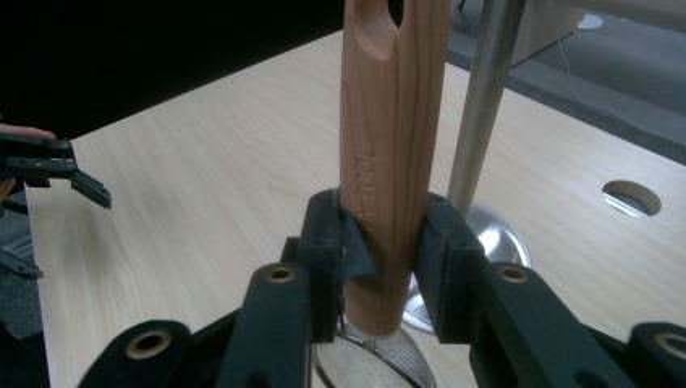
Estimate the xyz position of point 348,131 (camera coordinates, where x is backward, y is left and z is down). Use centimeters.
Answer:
(-8.0, -0.1, -1.4)

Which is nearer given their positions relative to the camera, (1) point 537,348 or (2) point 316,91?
(1) point 537,348

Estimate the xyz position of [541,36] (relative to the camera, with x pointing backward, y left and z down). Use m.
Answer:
(-1.788, -1.018, -0.807)

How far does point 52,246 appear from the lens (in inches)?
14.58

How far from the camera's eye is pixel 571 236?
0.326 metres

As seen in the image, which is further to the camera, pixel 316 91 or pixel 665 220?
pixel 316 91

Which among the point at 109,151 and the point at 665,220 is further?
the point at 109,151

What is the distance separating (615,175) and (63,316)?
561 millimetres

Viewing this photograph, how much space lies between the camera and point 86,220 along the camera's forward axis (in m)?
0.390

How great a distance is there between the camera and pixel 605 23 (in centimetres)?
203.2

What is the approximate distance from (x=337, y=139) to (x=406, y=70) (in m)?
0.379

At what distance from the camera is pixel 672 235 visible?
31.9 cm

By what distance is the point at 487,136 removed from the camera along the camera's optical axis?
220 mm

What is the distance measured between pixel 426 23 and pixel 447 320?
0.062 metres

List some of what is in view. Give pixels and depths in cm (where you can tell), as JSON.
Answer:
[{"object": "wooden handle", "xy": [390, 152], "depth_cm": 7.8}, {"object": "mesh", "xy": [381, 364]}]

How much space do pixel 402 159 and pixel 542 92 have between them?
1.886 m

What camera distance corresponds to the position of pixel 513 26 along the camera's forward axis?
171 mm

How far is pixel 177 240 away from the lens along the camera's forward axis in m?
0.363
